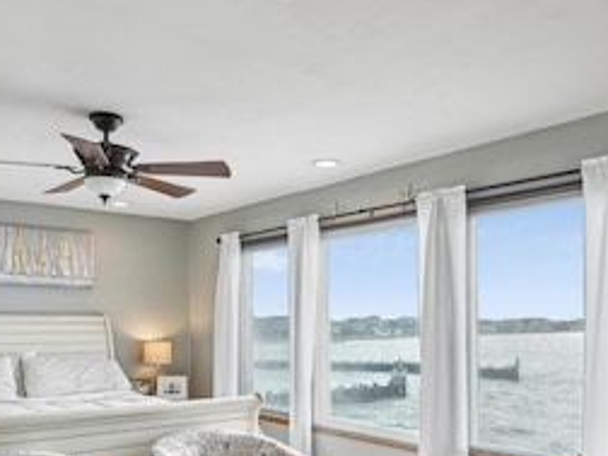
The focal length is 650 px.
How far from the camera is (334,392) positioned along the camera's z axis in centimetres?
490

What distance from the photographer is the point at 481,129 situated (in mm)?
3736

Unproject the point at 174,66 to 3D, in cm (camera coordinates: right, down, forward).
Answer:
(-55, -65, 272)

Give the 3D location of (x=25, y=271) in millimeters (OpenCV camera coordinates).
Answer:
(-2411, 383, 5341)

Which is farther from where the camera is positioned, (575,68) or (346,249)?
(346,249)

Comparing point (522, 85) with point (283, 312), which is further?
point (283, 312)

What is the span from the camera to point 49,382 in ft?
16.1

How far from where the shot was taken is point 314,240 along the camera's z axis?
497cm

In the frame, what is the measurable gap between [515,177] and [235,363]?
9.44ft

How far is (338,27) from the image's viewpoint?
96.3 inches

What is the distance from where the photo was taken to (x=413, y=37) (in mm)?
2550

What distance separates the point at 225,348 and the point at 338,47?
3.62m

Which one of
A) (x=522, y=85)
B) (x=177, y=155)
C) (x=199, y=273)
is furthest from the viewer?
(x=199, y=273)

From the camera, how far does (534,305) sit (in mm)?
3810

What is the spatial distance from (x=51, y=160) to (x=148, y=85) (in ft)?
4.91

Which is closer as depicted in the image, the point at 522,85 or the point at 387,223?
the point at 522,85

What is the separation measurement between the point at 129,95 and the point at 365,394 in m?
2.81

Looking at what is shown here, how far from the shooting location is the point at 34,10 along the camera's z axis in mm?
2206

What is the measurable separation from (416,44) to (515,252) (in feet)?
5.83

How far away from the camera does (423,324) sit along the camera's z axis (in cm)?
407

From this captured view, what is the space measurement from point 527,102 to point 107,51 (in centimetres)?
198

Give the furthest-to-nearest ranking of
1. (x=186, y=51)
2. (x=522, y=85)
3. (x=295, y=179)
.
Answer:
(x=295, y=179)
(x=522, y=85)
(x=186, y=51)

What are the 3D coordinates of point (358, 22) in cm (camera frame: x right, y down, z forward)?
(17, -70, 242)
